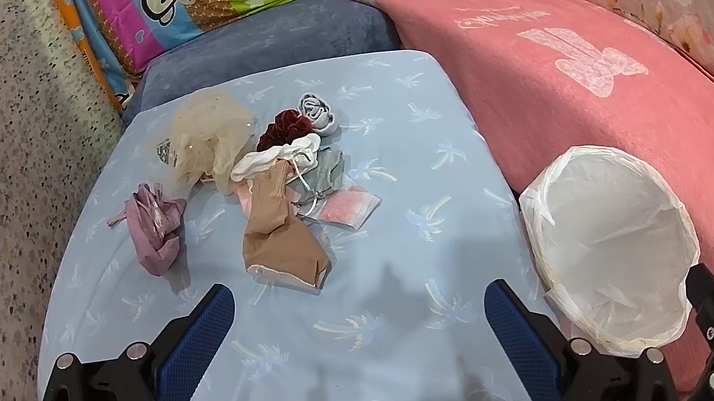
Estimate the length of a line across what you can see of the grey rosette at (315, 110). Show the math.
Physical size: about 6.2 cm
Endpoints: (303, 94), (333, 134)
Size in the image = sqrt((333 - 303)^2 + (134 - 94)^2) = 50 px
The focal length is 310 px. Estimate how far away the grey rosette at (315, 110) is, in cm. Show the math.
Depth = focal length * physical size / size in the image = 310 * 6.2 / 50 = 38.4 cm
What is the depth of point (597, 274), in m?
0.38
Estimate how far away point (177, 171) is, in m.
0.32
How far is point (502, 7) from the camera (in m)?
0.56
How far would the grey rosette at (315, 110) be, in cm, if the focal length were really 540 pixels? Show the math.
Depth = focal length * physical size / size in the image = 540 * 6.2 / 50 = 67.0 cm
